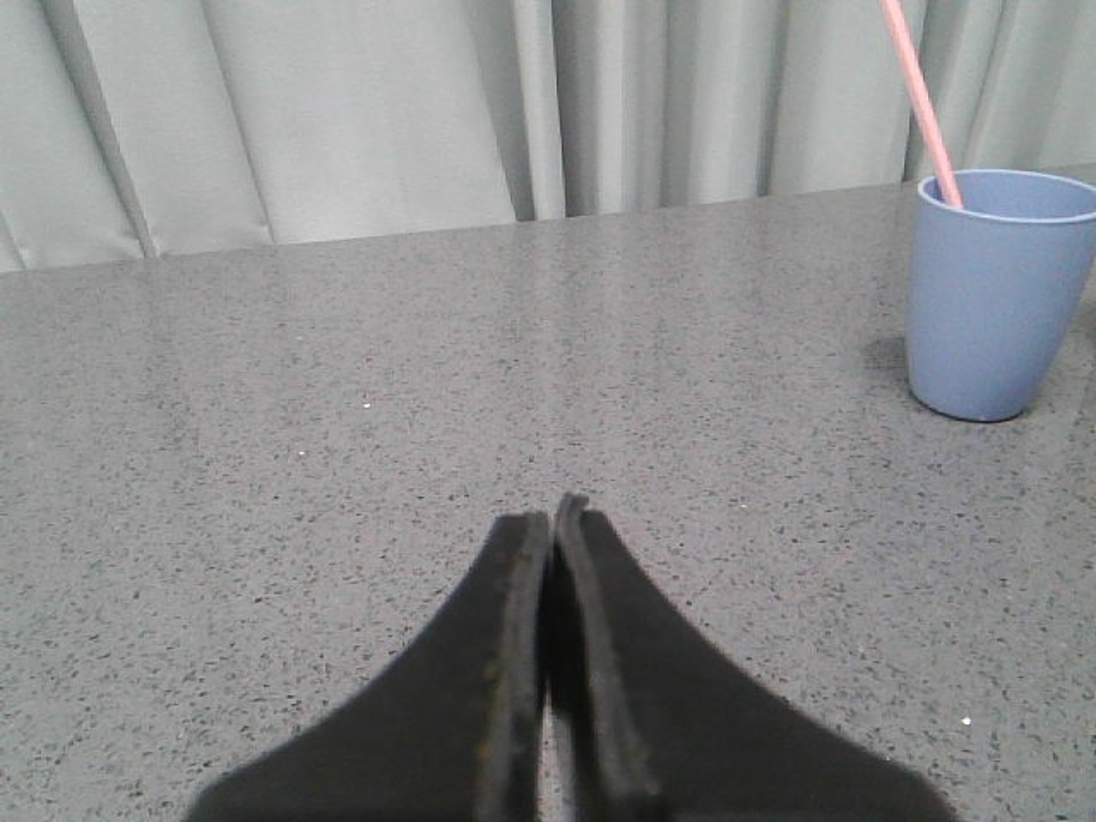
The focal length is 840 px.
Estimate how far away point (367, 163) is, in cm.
65.9
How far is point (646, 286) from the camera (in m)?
0.571
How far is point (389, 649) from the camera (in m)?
0.295
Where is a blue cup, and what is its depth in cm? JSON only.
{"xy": [1002, 264], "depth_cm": 35.6}
